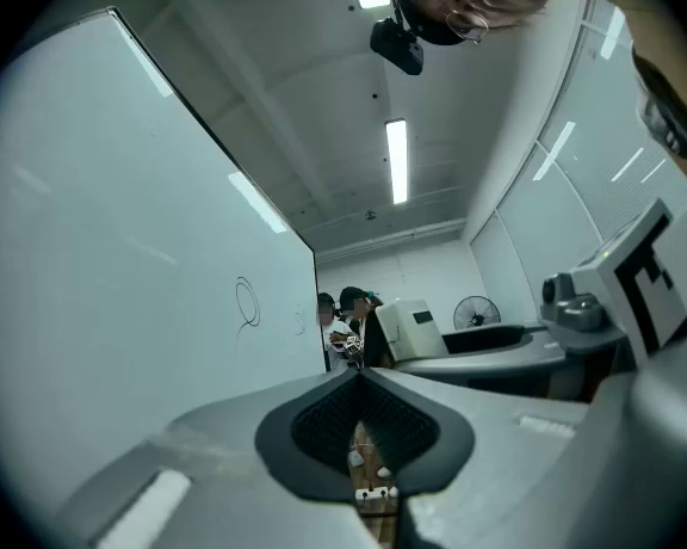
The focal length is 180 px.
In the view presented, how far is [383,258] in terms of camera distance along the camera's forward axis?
10.304 ft

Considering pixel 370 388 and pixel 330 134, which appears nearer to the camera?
pixel 370 388

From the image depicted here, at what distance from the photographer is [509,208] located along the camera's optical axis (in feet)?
5.119

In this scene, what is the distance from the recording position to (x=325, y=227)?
2.851 m

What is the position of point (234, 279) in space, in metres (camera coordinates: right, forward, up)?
(-0.230, 0.348, -0.011)

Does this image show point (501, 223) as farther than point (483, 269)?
No

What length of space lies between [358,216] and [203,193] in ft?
8.530

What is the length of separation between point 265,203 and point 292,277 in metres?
0.257

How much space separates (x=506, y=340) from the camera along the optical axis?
0.106 meters

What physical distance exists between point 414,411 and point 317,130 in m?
2.176

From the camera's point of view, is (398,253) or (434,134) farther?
(398,253)

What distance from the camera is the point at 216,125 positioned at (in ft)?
4.120

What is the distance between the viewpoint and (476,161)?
72.81 inches

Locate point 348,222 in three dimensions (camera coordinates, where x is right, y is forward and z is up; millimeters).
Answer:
(84, 2817, 833)

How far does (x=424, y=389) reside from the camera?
0.227 ft

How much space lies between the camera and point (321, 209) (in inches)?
100.01

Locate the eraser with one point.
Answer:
(146, 519)

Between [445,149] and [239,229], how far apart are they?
8.313ft
